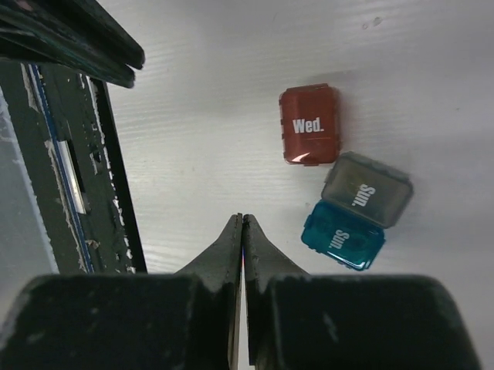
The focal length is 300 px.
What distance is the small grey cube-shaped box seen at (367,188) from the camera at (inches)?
About 5.9 in
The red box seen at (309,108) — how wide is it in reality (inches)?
About 1.1 in
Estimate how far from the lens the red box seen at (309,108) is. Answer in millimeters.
About 150 mm
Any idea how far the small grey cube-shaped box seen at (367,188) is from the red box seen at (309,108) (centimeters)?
About 4.9 cm
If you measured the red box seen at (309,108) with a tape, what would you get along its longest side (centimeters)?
About 4.0 cm
